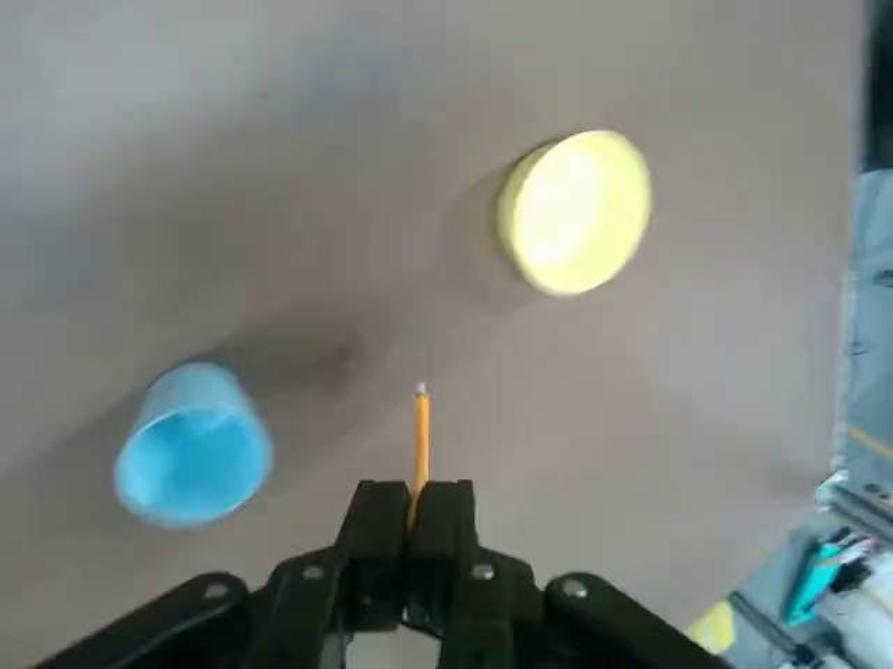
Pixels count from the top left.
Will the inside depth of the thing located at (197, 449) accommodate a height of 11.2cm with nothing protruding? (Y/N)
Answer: N
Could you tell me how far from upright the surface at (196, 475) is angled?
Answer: ~6 deg
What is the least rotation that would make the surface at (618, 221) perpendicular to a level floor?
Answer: ~16 deg
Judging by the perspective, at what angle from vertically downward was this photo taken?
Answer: ~33 deg
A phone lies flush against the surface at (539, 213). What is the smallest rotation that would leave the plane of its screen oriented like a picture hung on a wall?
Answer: ~87 deg
